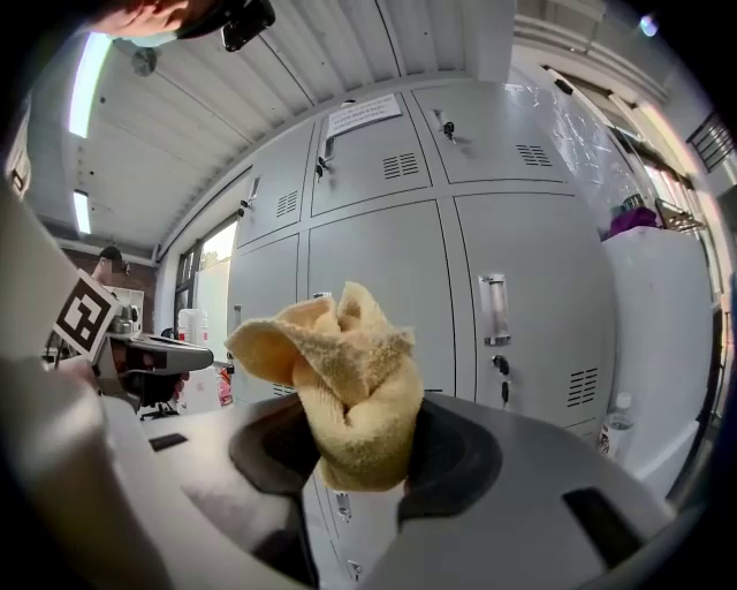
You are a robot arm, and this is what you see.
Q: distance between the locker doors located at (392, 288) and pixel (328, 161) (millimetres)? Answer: 367 millimetres
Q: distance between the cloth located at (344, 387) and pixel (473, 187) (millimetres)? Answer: 361 millimetres
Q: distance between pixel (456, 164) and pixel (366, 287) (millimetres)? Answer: 299 millimetres
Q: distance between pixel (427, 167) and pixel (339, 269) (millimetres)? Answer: 268 millimetres
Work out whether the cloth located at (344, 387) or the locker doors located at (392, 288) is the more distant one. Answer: The locker doors
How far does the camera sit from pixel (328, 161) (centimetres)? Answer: 36.8 centimetres
